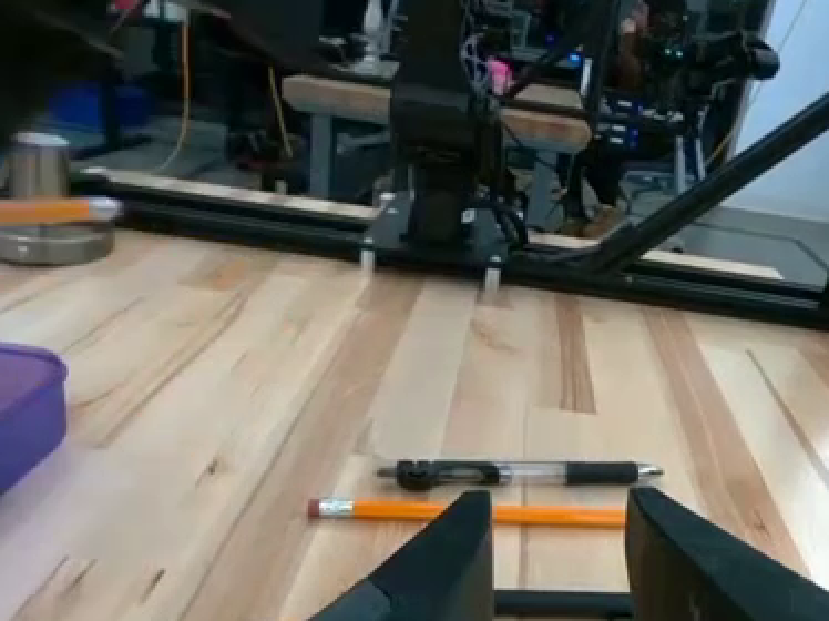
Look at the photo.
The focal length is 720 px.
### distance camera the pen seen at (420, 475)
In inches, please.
The depth is 13.4 inches.

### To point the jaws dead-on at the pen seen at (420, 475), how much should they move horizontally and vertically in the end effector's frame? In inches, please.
Shift 1.9 inches to the left and 3.8 inches down.

